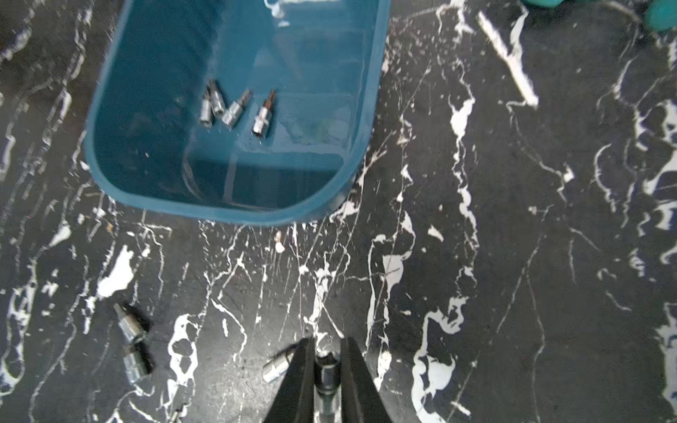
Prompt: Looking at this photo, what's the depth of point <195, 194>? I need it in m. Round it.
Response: 0.18 metres.

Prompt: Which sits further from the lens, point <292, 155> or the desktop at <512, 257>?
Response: Point <292, 155>.

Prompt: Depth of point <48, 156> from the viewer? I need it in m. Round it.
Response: 0.23 metres.

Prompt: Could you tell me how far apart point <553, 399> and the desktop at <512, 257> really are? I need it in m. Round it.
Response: 0.07 metres.

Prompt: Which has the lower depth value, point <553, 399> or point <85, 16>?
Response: Point <553, 399>.

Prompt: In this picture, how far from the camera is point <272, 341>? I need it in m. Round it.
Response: 0.16 metres.

